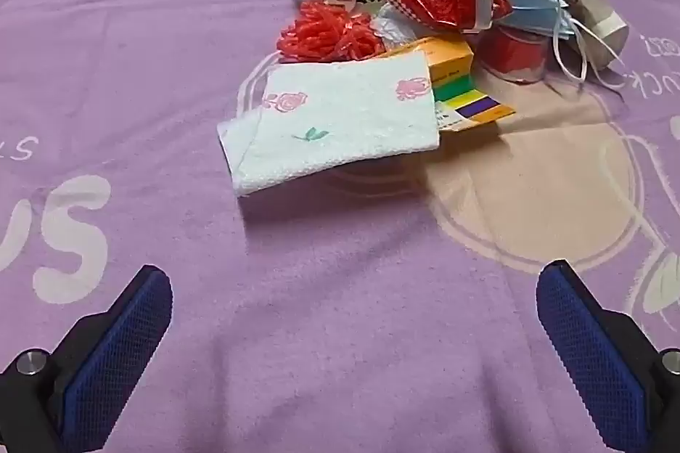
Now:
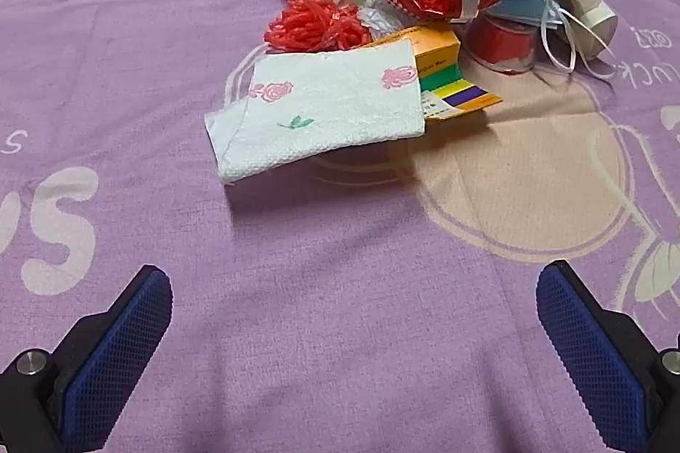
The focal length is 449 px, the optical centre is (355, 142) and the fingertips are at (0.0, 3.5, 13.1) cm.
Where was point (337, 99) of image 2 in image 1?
[352, 111]
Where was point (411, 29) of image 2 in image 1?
[425, 39]
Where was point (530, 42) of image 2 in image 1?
[542, 52]
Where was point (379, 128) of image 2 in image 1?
[394, 141]
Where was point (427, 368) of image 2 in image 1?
[441, 379]
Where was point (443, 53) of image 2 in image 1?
[456, 64]
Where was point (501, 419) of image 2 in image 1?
[510, 429]
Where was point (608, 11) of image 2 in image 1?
[619, 22]
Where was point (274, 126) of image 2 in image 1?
[289, 138]
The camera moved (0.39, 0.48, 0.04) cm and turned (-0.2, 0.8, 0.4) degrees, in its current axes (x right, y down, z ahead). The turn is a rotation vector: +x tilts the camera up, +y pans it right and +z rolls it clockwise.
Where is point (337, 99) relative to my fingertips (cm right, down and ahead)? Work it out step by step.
Same point in image 1: (352, 111)
Lens distortion: small
Without the rotation = (352, 111) rotated by (0.2, -0.8, -0.4) degrees = (346, 109)
Parallax in y = 109 - 99 = 10 px
Pixels from centre = 109 - 142 = -33 px
Depth = (focal length * move down - pixels from centre * move ahead) / parallax = (449 * 0.48 - (-33) * 0.04) / 10 = (215.52 - (-1.32)) / 10 = 216.84 / 10 = 21.7 cm
Right of the camera = (x - centre x) * depth / focal length = (337 - 355) * 21.7 / 449 = -0.9 cm
Down from the camera = (y - centre y) * depth / focal length = (99 - 142) * 21.7 / 449 = -2.1 cm
Offset = (right, down, depth) - fingertips = (-0.9, -2.1, 21.7) - (0.0, 3.5, 13.1) = (-0.9, -5.6, 8.6) cm
Between the fingers? no
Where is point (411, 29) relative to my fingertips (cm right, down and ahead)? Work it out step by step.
Same point in image 1: (425, 39)
Lens distortion: small
Without the rotation = (425, 39) rotated by (0.2, -0.8, -0.4) degrees = (418, 37)
Parallax in y = 37 - 29 = 8 px, too small to triangulate
Depth by eye ≈ 24.9 cm
Right of the camera ≈ 3.2 cm
Down from the camera ≈ -6.5 cm
Offset = (right, down, depth) - fingertips = (3.2, -6.5, 24.9) - (0.0, 3.5, 13.1) = (3.2, -10.0, 11.8) cm
Between the fingers? no
